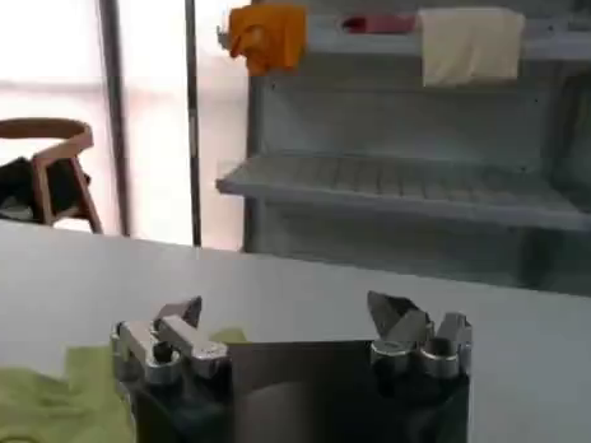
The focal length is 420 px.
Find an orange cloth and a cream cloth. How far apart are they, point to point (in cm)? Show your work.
Orange cloth: at (268, 26), depth ~ 94.5 cm
Cream cloth: at (471, 35), depth ~ 87.1 cm
Gap across the image ~ 42.9 cm
Depth gap = 94.5 - 87.1 = 7.4 cm
Distance = sqrt(gap across the image**2 + depth gap**2) = sqrt(42.9**2 + 7.4**2) = 43.5 cm
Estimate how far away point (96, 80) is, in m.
1.80
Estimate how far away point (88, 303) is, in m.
0.43
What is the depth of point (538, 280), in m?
1.32
